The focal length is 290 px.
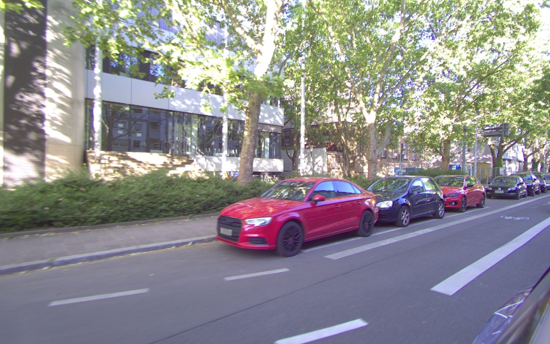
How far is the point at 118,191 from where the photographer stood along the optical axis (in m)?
7.76

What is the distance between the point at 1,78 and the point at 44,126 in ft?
7.33

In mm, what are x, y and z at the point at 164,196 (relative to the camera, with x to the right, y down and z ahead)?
(-3182, 679, 8333)

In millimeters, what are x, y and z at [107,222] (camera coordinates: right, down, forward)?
(-4111, 1185, 7097)

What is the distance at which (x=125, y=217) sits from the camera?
23.9ft

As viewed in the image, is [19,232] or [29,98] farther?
[29,98]

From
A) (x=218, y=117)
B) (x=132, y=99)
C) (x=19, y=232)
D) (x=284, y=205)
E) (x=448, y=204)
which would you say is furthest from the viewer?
(x=218, y=117)

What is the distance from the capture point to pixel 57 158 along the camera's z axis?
12816mm

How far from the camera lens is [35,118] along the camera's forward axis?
12272mm

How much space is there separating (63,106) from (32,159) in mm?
2567

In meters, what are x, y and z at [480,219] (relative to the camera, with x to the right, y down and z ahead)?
(6.68, 1.49, 9.63)

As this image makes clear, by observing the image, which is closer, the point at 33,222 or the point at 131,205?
the point at 33,222

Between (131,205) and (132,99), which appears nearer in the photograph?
(131,205)

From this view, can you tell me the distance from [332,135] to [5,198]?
37.0 m

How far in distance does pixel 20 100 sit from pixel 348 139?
27.3 metres

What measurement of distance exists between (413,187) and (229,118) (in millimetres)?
17811

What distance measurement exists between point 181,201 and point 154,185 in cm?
106

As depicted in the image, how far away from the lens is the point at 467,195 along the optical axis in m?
12.2

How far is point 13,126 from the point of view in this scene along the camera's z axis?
11803 mm

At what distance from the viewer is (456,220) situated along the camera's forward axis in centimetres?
932

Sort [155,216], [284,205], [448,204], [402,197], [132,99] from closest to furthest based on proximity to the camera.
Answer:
[284,205] < [155,216] < [402,197] < [448,204] < [132,99]

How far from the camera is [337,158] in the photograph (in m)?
38.1

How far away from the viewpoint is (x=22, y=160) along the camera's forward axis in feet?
39.5
